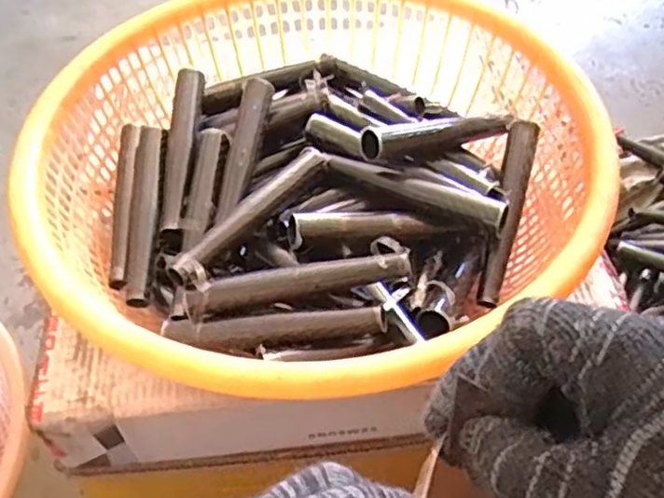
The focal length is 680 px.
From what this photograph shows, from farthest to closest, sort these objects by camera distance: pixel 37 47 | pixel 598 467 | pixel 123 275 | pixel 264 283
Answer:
pixel 37 47
pixel 123 275
pixel 264 283
pixel 598 467

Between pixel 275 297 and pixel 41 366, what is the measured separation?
0.656 feet

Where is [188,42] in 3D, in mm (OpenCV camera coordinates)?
(-126, -181, 596)

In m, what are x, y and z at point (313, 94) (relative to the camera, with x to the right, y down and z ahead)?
(-0.015, -0.125, 0.550)

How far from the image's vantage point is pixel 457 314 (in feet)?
1.510

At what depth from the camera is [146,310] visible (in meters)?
0.478

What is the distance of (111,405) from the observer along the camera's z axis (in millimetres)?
483

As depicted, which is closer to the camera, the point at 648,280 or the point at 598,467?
the point at 598,467

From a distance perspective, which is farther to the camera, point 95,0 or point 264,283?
point 95,0

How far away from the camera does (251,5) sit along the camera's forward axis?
1.980 feet

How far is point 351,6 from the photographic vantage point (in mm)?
609

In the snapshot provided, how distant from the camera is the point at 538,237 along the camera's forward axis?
1.694 ft

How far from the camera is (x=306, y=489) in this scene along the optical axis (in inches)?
9.95

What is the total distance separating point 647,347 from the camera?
7.99 inches

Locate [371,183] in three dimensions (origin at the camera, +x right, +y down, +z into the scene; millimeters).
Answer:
(29, -49, 505)

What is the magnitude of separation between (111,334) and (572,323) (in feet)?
0.821

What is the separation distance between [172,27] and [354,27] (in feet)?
0.534

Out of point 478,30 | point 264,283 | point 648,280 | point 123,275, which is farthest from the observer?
point 648,280

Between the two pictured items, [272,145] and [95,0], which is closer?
[272,145]

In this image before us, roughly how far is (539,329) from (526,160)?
1.058 ft

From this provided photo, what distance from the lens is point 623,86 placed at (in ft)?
3.734

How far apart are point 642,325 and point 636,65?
108.2 cm

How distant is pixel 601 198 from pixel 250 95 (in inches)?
10.62
